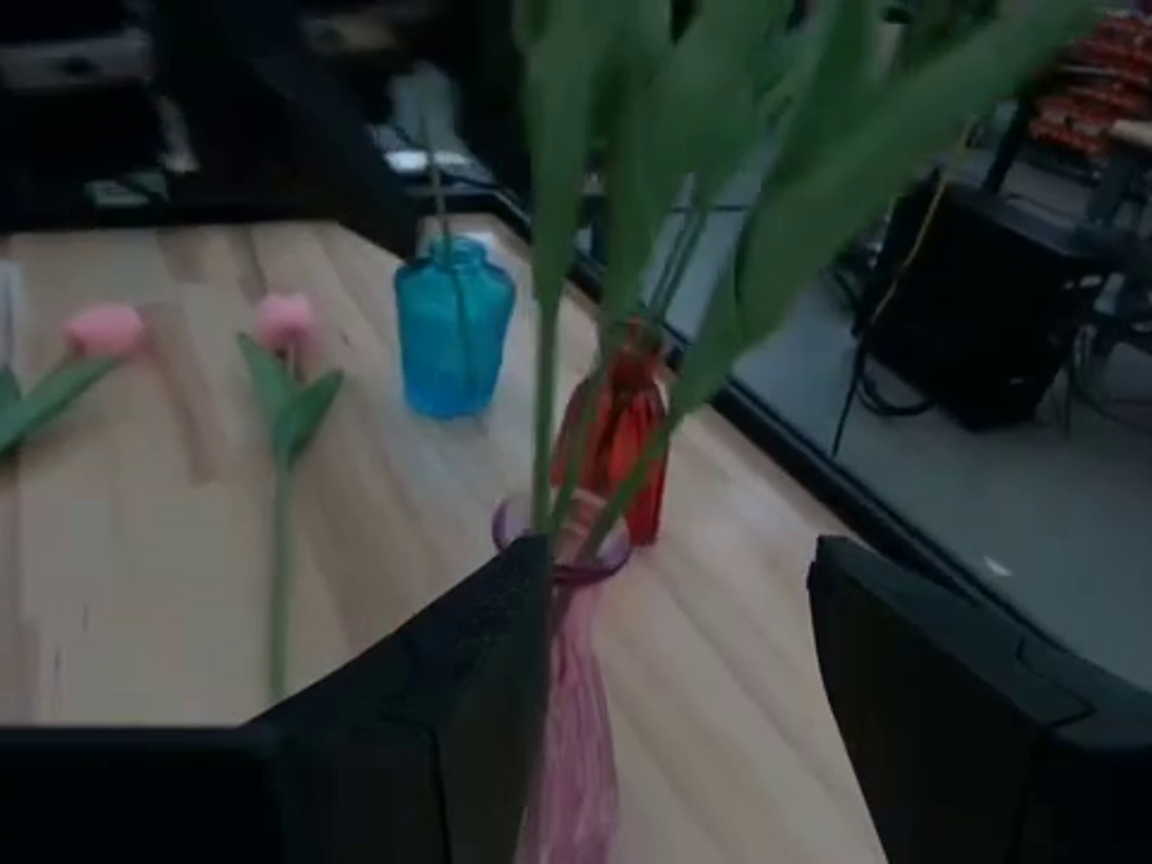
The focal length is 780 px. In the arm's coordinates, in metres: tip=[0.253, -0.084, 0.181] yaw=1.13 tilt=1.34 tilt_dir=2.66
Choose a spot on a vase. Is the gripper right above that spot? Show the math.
Vase: at (572, 723)
Going straight down, the gripper lands: below the picture
Offset right in the picture ≈ 0.001 m
Offset up in the picture ≈ 0.104 m
Picture right, in the arm's axes = (cos(yaw), sin(yaw)) = (cos(1.13), sin(1.13)) = (0.427, 0.904)
Picture up, in the arm's axes = (-sin(yaw), cos(yaw)) = (-0.904, 0.427)
Move = offset right * picture right + offset up * picture up = 0.001 * (0.427, 0.904) + 0.104 * (-0.904, 0.427) = (-0.094, 0.045) m
Target = tip + move = (0.253, -0.084) + (-0.094, 0.045) = (0.159, -0.039) m
Length of the move = sqrt((-0.094)^2 + 0.045^2) = 0.104 m
Lined up (within 0.02 m)? 0.104 >= 0.02, so no
